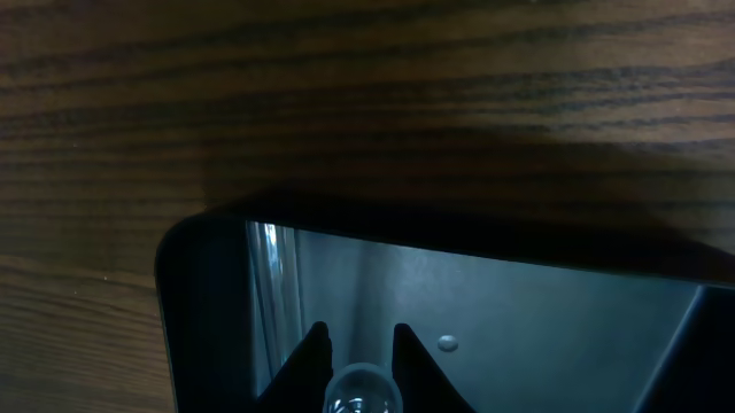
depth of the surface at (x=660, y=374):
0.145 metres
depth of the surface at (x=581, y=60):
0.112 metres
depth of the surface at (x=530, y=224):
0.132 metres
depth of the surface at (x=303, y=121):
0.128 metres
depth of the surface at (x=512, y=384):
0.158 metres
